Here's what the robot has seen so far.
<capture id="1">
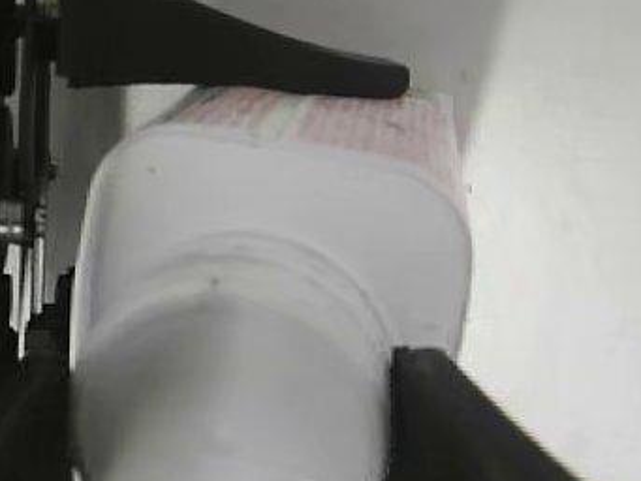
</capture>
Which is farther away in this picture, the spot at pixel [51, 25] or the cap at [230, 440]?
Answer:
the spot at pixel [51, 25]
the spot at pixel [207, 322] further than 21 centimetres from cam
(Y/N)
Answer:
N
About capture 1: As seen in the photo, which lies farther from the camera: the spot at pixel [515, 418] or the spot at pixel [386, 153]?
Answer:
the spot at pixel [515, 418]
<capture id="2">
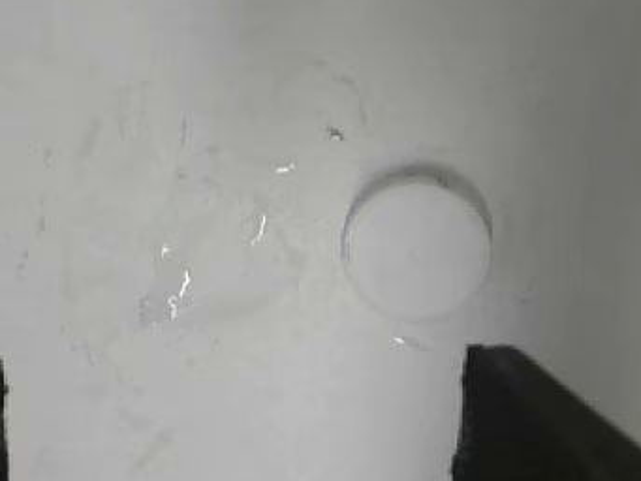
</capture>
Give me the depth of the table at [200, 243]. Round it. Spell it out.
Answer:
twenty-six centimetres
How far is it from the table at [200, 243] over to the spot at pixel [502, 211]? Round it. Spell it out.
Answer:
eight centimetres
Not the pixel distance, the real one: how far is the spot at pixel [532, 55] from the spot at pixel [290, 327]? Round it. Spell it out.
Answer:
ten centimetres
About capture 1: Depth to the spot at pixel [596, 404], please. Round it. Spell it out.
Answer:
twenty-four centimetres
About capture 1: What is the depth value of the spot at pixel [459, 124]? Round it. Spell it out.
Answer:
twenty-two centimetres
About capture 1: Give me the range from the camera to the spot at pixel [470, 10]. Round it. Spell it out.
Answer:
twenty-one centimetres
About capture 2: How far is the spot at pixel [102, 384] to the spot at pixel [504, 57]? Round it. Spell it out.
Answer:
fifteen centimetres
